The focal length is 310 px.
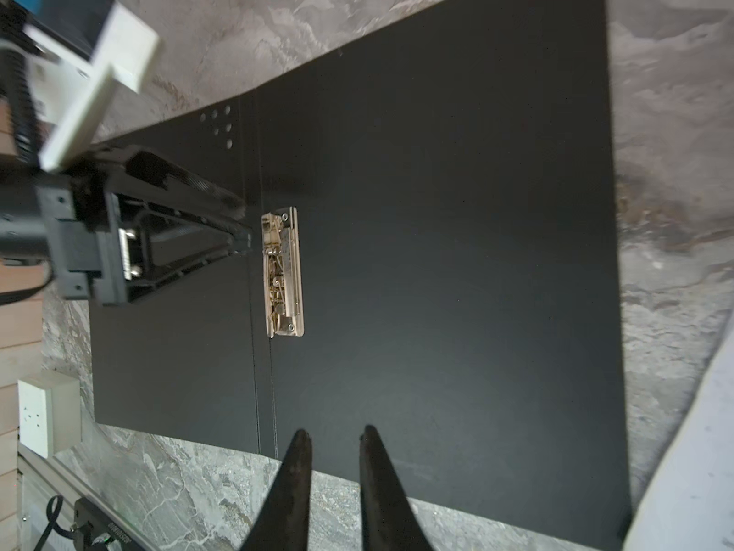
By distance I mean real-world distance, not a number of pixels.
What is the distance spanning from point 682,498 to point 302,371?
0.23 m

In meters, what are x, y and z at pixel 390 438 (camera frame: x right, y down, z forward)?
(0.015, 0.110, 0.228)

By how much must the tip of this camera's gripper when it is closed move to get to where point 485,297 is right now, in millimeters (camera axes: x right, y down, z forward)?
(84, -36, 107)

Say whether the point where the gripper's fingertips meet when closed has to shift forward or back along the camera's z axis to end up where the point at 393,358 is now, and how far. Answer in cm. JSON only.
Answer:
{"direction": "forward", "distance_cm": 13.0}

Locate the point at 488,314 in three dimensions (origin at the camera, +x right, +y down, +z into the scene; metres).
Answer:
(0.074, 0.022, 0.201)

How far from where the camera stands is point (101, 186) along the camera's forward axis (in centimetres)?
15.3

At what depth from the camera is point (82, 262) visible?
0.14m

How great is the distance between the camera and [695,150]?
0.17m

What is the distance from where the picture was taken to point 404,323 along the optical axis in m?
0.22

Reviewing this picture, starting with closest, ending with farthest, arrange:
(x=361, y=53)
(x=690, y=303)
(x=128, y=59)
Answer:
(x=128, y=59) < (x=690, y=303) < (x=361, y=53)

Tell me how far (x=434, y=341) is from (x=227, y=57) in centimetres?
29.4

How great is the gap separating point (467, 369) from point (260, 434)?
189 millimetres

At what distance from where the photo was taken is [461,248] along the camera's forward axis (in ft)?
0.67

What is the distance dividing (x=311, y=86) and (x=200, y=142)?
0.424 ft

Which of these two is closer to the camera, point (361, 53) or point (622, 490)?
point (622, 490)

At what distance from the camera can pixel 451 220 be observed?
8.12 inches

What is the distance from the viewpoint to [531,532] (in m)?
0.20

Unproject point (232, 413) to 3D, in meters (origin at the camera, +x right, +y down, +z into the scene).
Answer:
(-0.129, 0.123, 0.283)

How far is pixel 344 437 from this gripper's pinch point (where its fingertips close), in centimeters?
16.2

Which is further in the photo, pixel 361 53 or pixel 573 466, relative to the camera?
pixel 361 53

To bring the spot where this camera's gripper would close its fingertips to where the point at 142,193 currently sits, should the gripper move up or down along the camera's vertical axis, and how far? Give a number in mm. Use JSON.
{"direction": "up", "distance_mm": 88}

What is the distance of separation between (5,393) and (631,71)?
842mm

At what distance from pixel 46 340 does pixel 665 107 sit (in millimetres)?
710

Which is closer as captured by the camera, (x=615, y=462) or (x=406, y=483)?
(x=615, y=462)

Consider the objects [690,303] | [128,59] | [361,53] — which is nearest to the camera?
[128,59]

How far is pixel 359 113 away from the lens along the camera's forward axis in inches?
8.87

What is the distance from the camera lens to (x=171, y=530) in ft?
1.07
